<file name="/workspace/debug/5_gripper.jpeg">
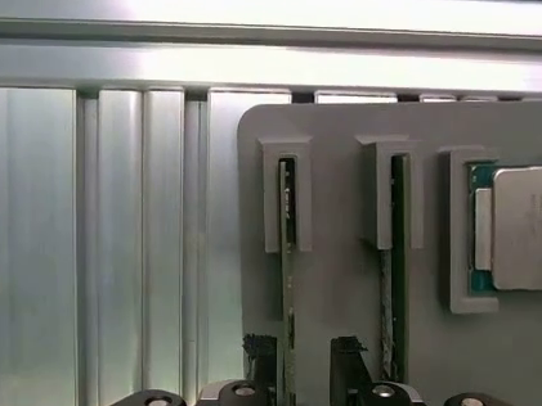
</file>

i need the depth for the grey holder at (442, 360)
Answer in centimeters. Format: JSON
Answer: {"answer_cm": 18.7}
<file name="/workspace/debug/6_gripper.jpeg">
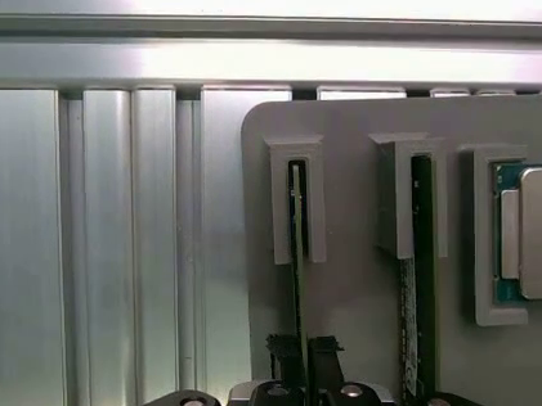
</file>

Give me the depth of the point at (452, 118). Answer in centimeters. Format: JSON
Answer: {"answer_cm": 16.7}
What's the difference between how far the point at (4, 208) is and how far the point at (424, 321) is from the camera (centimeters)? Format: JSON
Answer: {"answer_cm": 2.4}
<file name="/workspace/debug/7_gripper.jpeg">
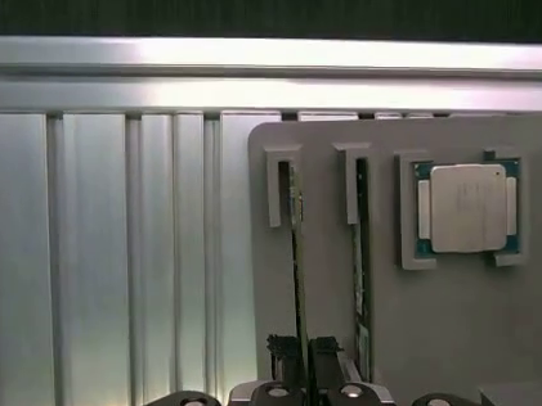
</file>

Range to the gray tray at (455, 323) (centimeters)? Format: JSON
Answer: {"answer_cm": 25.7}
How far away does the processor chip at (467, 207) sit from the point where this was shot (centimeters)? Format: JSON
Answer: {"answer_cm": 24.0}
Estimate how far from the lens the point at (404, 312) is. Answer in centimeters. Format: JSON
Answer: {"answer_cm": 25.6}
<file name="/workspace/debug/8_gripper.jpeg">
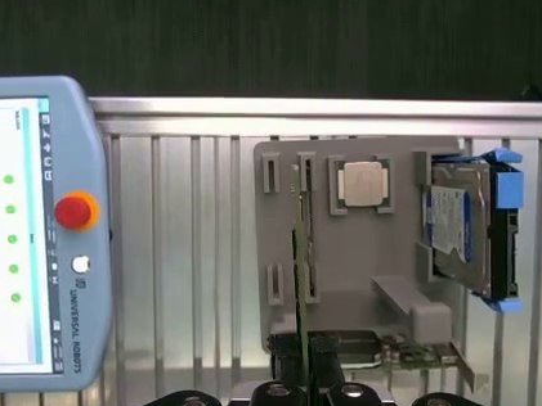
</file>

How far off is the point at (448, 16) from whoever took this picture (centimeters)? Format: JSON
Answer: {"answer_cm": 131.9}
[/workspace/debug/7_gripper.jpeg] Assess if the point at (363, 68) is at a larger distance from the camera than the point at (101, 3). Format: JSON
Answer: {"answer": false}
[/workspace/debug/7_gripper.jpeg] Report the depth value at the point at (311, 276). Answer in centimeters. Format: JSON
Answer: {"answer_cm": 25.4}
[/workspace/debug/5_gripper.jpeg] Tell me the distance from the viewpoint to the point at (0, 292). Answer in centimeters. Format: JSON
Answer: {"answer_cm": 19.3}
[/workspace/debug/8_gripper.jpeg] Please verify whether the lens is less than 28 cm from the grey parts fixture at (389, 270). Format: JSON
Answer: {"answer": false}
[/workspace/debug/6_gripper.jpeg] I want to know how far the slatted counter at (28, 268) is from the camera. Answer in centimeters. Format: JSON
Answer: {"answer_cm": 17.6}
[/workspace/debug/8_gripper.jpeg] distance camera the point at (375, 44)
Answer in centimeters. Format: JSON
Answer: {"answer_cm": 131.6}
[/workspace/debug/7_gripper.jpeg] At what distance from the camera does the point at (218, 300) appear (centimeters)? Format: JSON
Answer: {"answer_cm": 26.4}
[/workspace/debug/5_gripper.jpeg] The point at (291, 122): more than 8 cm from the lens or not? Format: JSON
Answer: {"answer": true}
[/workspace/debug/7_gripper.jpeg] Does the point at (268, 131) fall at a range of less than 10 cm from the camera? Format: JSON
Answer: {"answer": false}
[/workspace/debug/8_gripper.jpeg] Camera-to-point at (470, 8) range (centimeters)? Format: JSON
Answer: {"answer_cm": 132.1}
